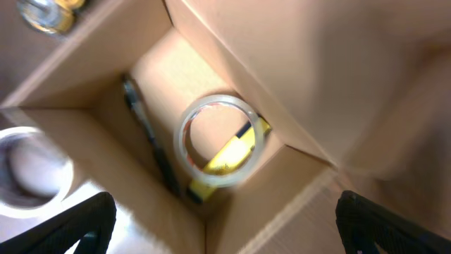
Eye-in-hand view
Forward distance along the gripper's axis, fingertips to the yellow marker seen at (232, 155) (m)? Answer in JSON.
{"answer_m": 0.137}
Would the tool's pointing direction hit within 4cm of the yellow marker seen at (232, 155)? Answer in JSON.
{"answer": false}
